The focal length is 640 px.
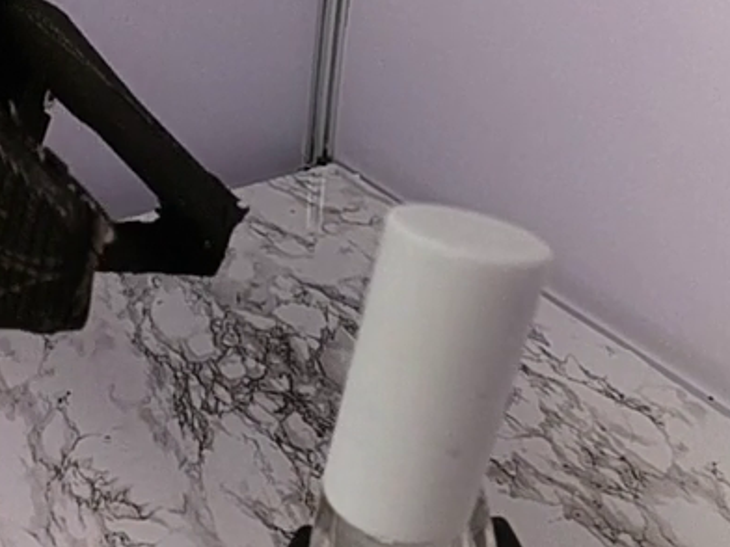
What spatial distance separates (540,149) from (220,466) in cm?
46.7

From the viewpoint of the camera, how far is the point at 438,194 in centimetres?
82.2

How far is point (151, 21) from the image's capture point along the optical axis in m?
0.703

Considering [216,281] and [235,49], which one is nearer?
[216,281]

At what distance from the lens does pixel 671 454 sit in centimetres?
50.8

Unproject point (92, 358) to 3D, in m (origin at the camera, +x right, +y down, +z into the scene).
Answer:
(-0.244, 0.078, 0.540)

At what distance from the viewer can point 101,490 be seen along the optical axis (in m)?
0.427

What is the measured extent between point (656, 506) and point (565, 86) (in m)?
0.426

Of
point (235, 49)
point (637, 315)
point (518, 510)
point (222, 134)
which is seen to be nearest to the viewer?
point (518, 510)

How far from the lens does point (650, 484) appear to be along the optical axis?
1.578 ft

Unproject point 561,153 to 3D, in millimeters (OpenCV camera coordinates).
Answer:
(212, -128, 663)

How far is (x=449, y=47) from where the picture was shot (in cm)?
73.6

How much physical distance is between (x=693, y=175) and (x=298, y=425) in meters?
0.427

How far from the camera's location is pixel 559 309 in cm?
68.1

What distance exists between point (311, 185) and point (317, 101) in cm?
15.4

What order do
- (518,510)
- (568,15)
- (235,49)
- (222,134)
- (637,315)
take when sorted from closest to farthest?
1. (518,510)
2. (568,15)
3. (637,315)
4. (235,49)
5. (222,134)

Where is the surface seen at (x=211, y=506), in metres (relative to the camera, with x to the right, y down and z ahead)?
(-0.110, 0.168, 0.432)

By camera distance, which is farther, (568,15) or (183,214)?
(568,15)

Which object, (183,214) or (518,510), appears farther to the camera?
(518,510)

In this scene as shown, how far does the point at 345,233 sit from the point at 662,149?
0.374 meters

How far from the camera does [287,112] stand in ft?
2.996

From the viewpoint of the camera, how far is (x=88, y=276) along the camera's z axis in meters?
0.066

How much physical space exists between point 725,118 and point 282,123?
0.611m
